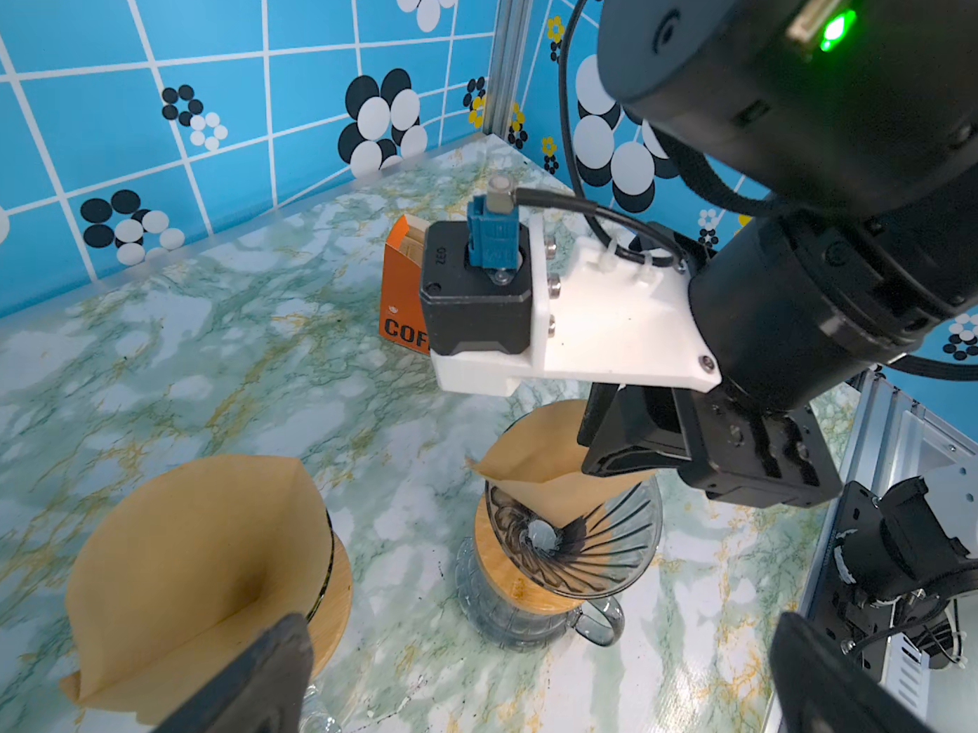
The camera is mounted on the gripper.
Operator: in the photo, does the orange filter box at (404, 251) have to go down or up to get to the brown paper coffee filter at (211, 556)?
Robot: down
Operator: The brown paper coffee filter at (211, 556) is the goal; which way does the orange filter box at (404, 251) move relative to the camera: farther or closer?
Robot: closer
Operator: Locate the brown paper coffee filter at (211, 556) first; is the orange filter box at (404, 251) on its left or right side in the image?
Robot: right
